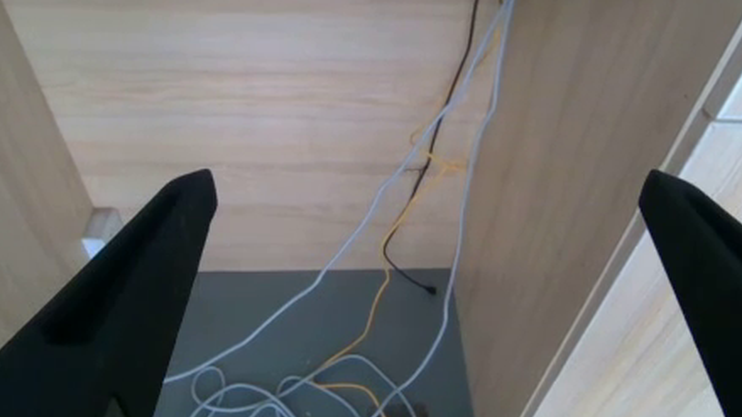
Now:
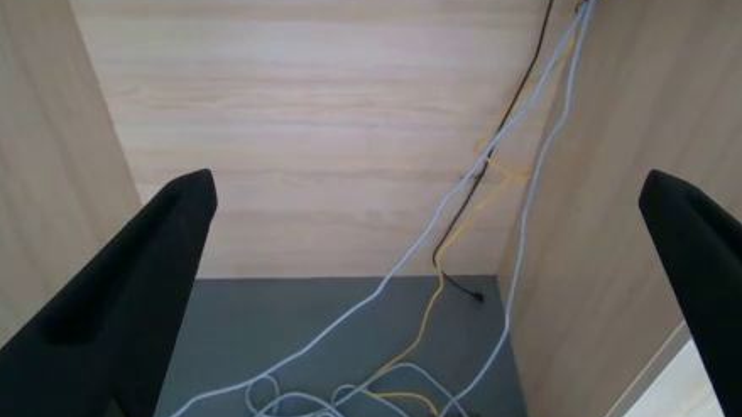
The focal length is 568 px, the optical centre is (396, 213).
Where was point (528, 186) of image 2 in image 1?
[472, 179]
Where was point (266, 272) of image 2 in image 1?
[219, 264]
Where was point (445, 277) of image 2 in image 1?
[395, 270]
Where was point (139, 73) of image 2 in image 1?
[75, 64]
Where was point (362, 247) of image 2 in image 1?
[313, 239]
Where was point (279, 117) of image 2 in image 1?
[218, 108]
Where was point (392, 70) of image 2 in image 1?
[327, 61]
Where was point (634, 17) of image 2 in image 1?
[549, 7]
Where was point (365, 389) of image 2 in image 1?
[311, 380]
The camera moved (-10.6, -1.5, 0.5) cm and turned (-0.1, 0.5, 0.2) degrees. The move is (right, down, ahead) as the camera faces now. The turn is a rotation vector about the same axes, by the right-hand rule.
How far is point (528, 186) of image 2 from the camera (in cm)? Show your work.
In image 1: (472, 179)
Lens distortion: small
Corrected for the turn = (472, 179) rotated by (0.1, -0.5, -0.2) degrees = (467, 178)
Shift in x = 467 - 528 = -61 px
Pixels from centre = 467 - 396 = 71 px
Depth = (focal length * move right - pixels from centre * move ahead) / shift = (568 * (-10.6) - 71 * 0.5) / (-61) = (-6020.8 - 35.5) / (-61) = -6056.3 / (-61) = 99.3 cm
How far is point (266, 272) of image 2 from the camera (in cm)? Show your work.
In image 1: (219, 264)
Lens distortion: small
Corrected for the turn = (219, 264) rotated by (0.1, -0.5, -0.2) degrees = (214, 264)
Shift in x = 214 - 266 = -52 px
Pixels from centre = 214 - 396 = -182 px
Depth = (focal length * move right - pixels from centre * move ahead) / shift = (568 * (-10.6) - (-182) * 0.5) / (-52) = (-6020.8 - (-91)) / (-52) = -5929.8 / (-52) = 114.0 cm
